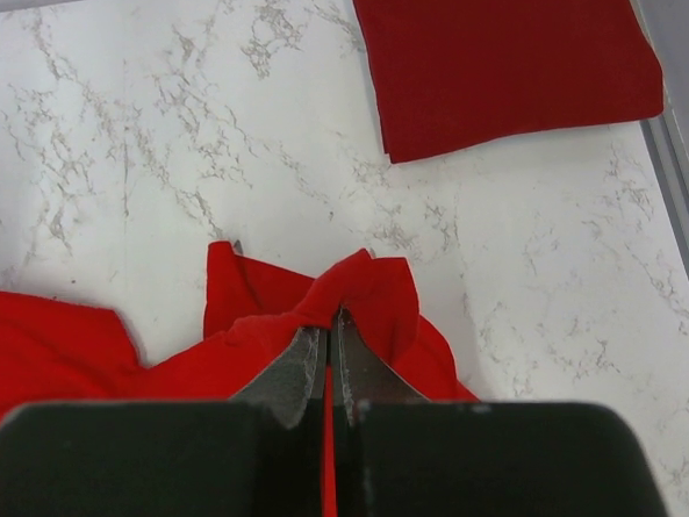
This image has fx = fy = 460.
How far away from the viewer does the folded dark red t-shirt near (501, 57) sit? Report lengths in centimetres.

40.5 cm

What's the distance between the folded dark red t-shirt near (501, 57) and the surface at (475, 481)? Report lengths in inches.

17.4 in

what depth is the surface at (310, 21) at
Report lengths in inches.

19.3 in

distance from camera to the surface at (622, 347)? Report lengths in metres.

0.399 m

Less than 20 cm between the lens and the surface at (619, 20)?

nope

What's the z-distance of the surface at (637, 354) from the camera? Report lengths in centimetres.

39.7 cm

